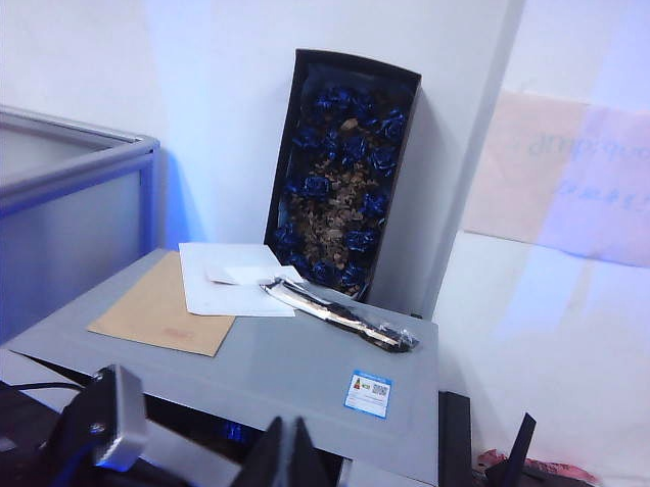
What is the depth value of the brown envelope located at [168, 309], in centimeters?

Close to 58.1 centimeters.

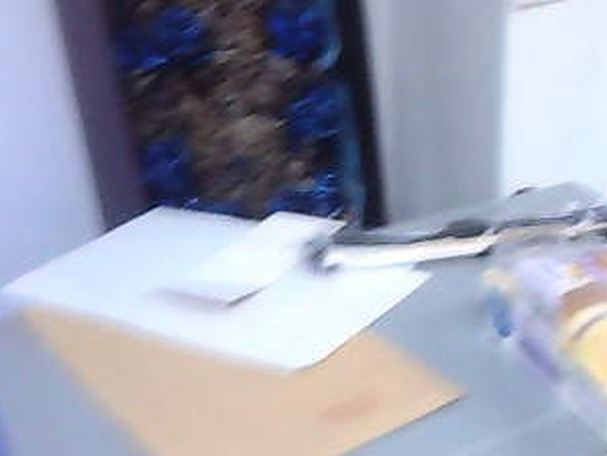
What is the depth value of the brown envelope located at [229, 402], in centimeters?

Close to 46.1 centimeters.

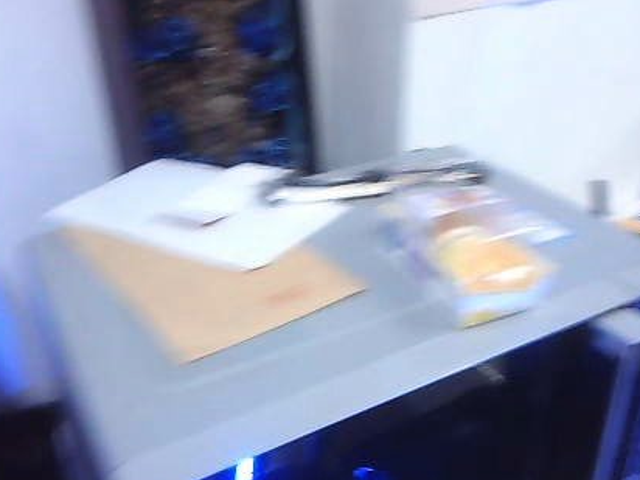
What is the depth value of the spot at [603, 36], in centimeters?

Close to 98.0 centimeters.

